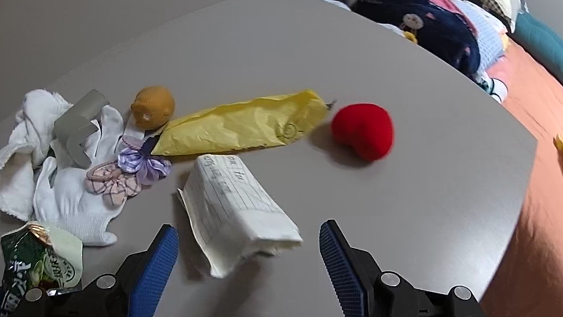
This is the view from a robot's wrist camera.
**Question:** Which of the brown ball or the white glove has the larger y coordinate if y increases upward in the image? Return JSON.
**Answer:** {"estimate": "the brown ball"}

**Question:** If the white glove were knocked directly away from the red plush, would it slide toward the right or left edge of the picture? Return JSON.
**Answer:** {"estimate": "left"}

**Question:** If this photo were mirrored horizontally, would the red plush appear to the right or left of the brown ball? Return JSON.
**Answer:** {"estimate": "left"}

**Question:** In a Cartesian frame with y pointing up over the image, would subtracting the y of the brown ball from the y of the white glove give a negative or positive number? Return JSON.
**Answer:** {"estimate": "negative"}

